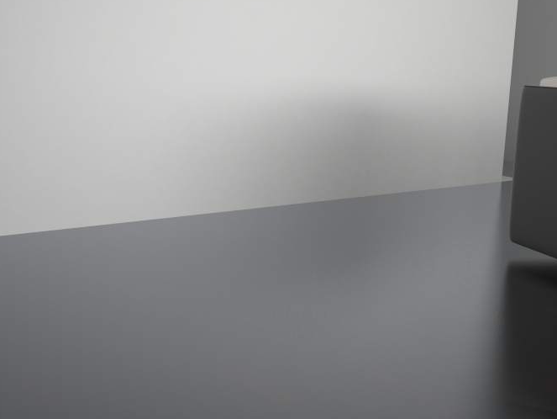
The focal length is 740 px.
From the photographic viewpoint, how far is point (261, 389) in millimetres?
1572

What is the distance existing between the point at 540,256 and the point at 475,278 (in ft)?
1.79

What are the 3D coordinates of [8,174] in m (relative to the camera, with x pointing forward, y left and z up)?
(2.56, 0.94, 0.12)

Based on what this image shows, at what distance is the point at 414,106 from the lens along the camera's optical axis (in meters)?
4.24

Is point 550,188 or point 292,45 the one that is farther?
point 292,45

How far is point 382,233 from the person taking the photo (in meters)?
3.16

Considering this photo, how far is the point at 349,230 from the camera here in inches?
125

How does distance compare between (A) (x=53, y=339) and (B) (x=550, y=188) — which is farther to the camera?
(B) (x=550, y=188)

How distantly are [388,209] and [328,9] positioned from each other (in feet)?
3.38

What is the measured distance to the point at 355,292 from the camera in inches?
90.4

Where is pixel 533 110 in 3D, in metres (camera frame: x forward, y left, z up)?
(2.80, -0.96, 0.37)

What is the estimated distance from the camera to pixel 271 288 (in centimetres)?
226

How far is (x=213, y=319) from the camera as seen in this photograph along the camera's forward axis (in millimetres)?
1954

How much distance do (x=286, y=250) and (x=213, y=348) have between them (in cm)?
100

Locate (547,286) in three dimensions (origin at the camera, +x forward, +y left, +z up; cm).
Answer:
(255, -89, -25)

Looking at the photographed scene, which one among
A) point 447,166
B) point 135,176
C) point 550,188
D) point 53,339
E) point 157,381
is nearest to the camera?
point 157,381

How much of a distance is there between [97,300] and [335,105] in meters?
2.05

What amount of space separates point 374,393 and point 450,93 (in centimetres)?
320

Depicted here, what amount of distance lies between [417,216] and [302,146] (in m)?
0.64

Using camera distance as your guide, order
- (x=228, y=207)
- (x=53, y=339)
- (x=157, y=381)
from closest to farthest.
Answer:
1. (x=157, y=381)
2. (x=53, y=339)
3. (x=228, y=207)

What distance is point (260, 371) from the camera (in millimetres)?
1661

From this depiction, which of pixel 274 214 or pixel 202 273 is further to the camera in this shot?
pixel 274 214

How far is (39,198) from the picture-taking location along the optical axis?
8.74 ft
